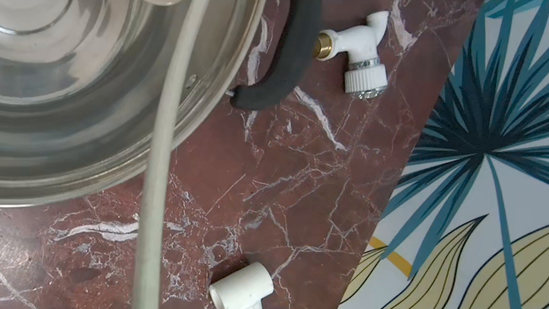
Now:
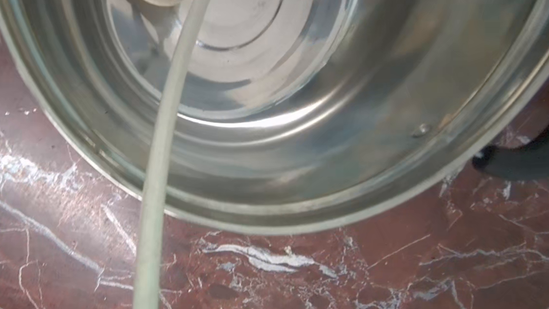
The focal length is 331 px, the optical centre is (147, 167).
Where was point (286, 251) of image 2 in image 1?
[135, 218]
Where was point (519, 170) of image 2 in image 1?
[258, 100]
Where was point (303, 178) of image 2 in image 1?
[104, 141]
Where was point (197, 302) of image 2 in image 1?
[60, 292]
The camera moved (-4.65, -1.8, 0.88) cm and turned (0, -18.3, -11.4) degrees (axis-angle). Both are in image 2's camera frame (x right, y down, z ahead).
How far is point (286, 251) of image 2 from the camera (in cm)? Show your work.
Match in image 1: (135, 218)
Lens distortion: small, but non-square pixels can throw off triangulation
Depth by eye ≈ 29.8 cm
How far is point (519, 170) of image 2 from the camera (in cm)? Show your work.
Match in image 1: (258, 100)
Lens distortion: small
With the camera's turn undone = (258, 100) rotated by (0, 18.3, 11.4) degrees = (409, 127)
Parallax in x = 409 - 519 = -110 px
Pixels from centre = 409 - 147 = 262 px
Depth = (focal length * move right - pixels from centre * move ahead) / parallax = (331 * (-4.65) - 262 * 0.88) / (-110) = (-1539.15 - 230.56) / (-110) = -1769.71 / (-110) = 16.1 cm
